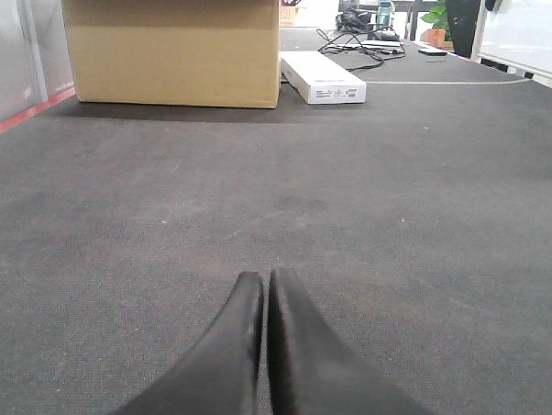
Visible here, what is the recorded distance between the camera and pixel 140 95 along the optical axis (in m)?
0.991

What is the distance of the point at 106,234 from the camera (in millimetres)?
491

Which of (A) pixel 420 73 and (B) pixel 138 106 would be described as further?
(A) pixel 420 73

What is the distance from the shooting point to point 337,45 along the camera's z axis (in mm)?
1948

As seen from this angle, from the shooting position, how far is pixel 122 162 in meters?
0.691

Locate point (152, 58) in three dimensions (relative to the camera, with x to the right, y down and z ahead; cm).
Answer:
(-26.4, -31.9, 95.2)

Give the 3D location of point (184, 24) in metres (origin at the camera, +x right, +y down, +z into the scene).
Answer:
(-0.189, -0.378, 0.917)

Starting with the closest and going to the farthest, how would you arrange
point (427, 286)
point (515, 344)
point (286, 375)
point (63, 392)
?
point (286, 375) → point (63, 392) → point (515, 344) → point (427, 286)

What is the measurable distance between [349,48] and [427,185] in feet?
4.701

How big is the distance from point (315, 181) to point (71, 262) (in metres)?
0.333

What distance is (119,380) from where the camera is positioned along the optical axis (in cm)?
31.7

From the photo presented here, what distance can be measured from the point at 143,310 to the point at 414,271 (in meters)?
0.252

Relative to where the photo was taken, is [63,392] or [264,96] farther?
[264,96]

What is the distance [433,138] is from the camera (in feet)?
2.703

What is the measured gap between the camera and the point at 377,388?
7.0cm

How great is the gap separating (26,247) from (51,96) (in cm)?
84.1

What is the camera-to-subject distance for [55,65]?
1169 mm

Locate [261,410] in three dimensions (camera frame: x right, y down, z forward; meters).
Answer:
(-0.009, 0.130, 0.297)

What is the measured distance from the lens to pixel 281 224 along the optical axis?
0.521m

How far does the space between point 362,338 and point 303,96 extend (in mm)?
808

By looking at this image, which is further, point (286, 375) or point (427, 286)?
point (427, 286)

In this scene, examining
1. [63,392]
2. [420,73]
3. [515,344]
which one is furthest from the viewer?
[420,73]

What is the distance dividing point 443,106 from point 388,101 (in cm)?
12.3
